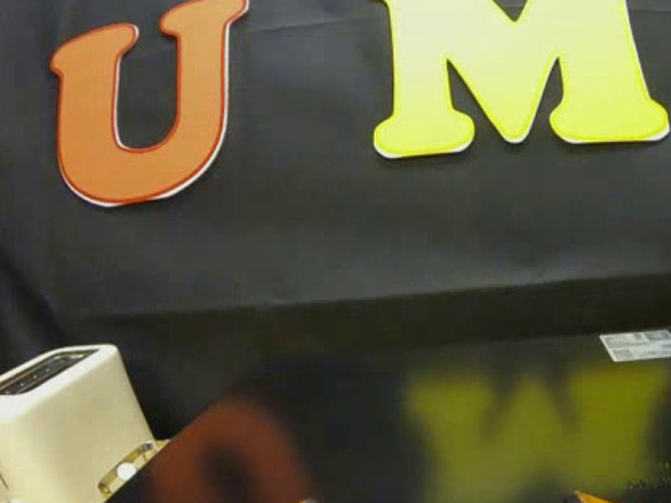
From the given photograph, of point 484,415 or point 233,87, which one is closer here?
point 484,415

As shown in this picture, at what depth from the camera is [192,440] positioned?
0.704ft

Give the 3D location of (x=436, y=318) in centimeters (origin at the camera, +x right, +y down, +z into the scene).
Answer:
(10.4, 7.9, 52.1)

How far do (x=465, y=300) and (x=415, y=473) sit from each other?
36.5 centimetres

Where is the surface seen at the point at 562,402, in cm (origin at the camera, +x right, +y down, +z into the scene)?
(9.7, 7.5, 20.0)

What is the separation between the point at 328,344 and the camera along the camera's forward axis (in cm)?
54.8

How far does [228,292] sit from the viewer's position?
570mm

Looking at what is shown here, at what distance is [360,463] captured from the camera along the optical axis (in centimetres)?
17.9

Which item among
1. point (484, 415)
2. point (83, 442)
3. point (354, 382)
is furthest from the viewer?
point (83, 442)

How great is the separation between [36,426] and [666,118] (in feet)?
2.296

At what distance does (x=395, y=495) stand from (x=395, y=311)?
0.380 meters

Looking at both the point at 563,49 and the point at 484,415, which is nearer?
the point at 484,415

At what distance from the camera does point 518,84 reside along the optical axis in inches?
19.52

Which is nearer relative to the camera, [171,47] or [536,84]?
[536,84]

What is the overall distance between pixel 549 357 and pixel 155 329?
479 millimetres

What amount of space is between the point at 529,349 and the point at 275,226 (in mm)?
347

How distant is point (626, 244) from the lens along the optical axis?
472mm

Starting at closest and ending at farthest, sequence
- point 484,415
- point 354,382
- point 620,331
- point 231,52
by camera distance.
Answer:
point 484,415 → point 354,382 → point 620,331 → point 231,52

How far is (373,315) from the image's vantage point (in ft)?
1.757

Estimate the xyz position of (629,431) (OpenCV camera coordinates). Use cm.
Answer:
(11.0, 7.8, 16.2)

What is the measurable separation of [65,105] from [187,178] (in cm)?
24.8

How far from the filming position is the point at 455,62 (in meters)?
0.509

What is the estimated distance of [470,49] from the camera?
505mm
